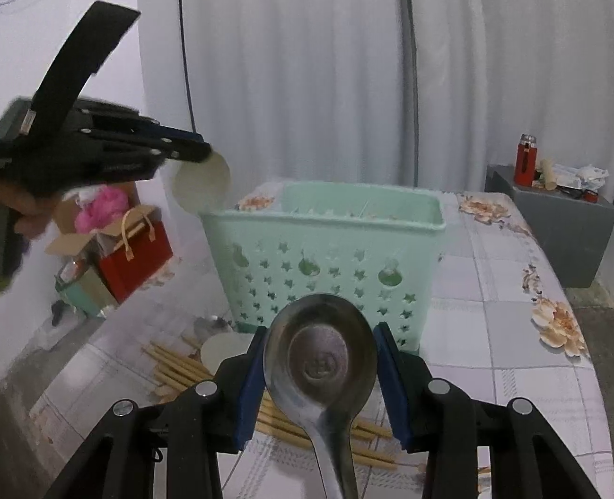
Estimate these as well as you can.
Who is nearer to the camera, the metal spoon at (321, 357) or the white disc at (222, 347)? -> metal spoon
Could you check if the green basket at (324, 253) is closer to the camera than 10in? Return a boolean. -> True
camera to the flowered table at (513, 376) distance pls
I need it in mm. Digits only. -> 200
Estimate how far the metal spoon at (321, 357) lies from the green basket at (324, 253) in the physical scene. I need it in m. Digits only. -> 0.109
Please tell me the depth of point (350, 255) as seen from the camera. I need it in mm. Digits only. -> 195
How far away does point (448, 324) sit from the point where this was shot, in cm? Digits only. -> 27.6
